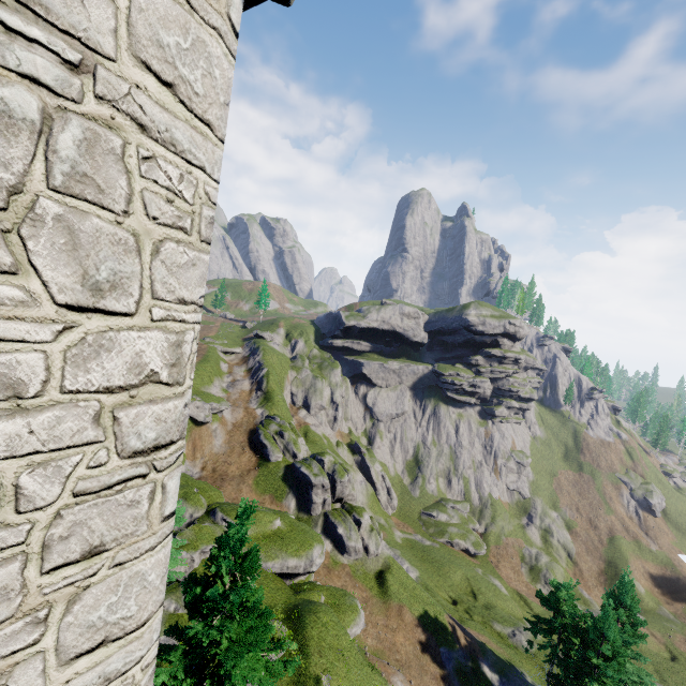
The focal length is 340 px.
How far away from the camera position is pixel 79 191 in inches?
96.8

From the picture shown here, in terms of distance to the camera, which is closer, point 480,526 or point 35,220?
point 35,220

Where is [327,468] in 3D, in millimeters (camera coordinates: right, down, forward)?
(-1865, 15112, 41156)

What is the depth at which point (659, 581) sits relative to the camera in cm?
6125

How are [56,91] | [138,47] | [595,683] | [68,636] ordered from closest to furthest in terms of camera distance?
[56,91] → [138,47] → [68,636] → [595,683]

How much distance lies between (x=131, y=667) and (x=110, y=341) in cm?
334

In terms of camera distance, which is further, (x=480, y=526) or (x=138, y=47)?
(x=480, y=526)

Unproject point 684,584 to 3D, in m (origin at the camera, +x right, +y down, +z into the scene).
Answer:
(60.25, 42.66, 60.53)

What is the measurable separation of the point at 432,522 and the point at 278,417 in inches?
1400

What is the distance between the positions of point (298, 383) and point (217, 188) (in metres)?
65.0

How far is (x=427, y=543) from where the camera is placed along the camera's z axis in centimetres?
5584

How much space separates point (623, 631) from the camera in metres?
28.3

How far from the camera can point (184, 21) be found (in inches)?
113

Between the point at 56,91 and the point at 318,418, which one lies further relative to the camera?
the point at 318,418

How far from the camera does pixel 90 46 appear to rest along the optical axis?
238 cm

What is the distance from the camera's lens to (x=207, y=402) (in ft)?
146

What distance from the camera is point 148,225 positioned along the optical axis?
2.90 m

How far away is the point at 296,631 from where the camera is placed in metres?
19.9

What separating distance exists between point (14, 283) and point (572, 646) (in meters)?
39.6

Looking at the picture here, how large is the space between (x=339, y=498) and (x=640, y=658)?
28.4 meters

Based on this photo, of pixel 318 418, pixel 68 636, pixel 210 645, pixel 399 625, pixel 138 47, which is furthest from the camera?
pixel 318 418

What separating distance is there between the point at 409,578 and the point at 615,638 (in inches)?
685

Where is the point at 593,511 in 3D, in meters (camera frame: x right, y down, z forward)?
(51.40, 34.67, 70.44)
